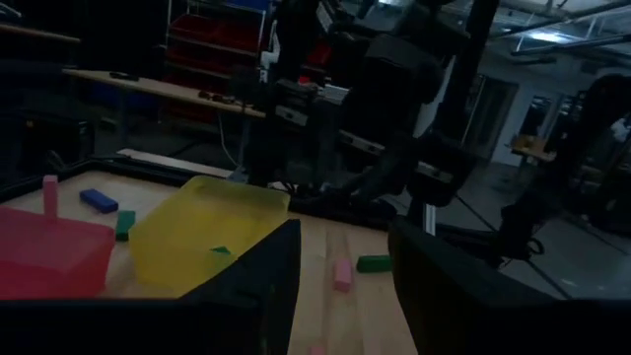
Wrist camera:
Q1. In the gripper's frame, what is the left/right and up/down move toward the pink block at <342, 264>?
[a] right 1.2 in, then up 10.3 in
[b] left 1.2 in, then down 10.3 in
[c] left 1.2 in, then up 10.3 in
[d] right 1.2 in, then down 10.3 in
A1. [d] right 1.2 in, then down 10.3 in

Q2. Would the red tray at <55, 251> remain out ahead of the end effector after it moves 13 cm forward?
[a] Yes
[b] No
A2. [a] Yes

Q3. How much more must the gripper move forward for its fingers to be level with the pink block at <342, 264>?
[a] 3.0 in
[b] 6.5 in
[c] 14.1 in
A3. [c] 14.1 in

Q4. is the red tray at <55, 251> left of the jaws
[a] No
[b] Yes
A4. [b] Yes

